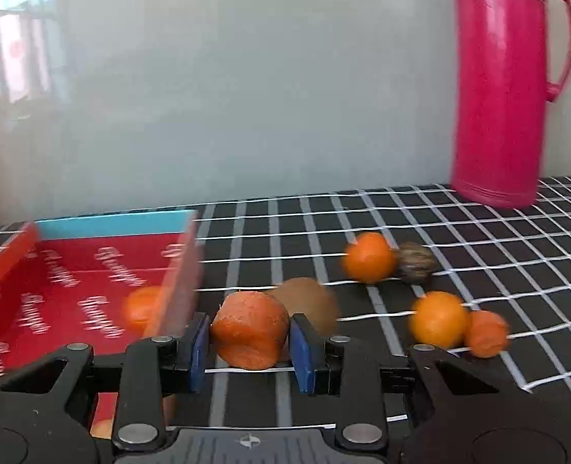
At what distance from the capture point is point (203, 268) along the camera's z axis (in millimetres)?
360

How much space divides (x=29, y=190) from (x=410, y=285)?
55.4 centimetres

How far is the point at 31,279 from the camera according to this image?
30.7 centimetres

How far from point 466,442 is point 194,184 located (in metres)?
0.509

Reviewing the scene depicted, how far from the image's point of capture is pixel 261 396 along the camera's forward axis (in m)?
0.222

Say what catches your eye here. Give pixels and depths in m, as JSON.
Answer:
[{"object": "orange carrot chunk", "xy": [251, 328], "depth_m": 0.130}, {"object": "walnut", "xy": [417, 261], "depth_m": 0.314}, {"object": "brown kiwi", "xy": [313, 302], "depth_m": 0.239}]

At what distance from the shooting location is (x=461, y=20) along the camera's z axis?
0.398 meters

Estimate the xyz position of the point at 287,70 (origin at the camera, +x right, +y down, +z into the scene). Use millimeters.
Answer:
(6, -210, 471)

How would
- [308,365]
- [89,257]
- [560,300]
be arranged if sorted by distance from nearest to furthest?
[308,365], [560,300], [89,257]

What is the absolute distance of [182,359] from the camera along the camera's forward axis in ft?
0.325

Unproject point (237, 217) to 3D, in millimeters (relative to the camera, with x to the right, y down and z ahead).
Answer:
(-57, -18, 456)

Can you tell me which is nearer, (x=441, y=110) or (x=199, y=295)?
(x=199, y=295)

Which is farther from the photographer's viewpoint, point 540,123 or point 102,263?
point 540,123

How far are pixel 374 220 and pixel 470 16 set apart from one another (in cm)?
29.0

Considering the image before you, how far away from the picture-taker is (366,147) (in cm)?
52.3

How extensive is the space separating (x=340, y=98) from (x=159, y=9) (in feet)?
0.884

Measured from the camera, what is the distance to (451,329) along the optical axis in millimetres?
232

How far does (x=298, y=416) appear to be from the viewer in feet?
0.680
